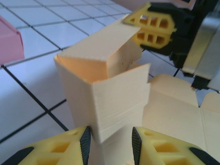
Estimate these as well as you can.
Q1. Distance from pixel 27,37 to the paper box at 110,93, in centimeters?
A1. 26.1 cm

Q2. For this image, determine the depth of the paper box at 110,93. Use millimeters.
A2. 75 mm

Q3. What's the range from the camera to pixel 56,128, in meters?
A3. 0.151 m

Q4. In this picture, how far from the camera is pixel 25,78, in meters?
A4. 0.190 m

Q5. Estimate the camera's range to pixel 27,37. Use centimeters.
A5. 25.9 cm

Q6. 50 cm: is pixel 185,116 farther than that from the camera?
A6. no

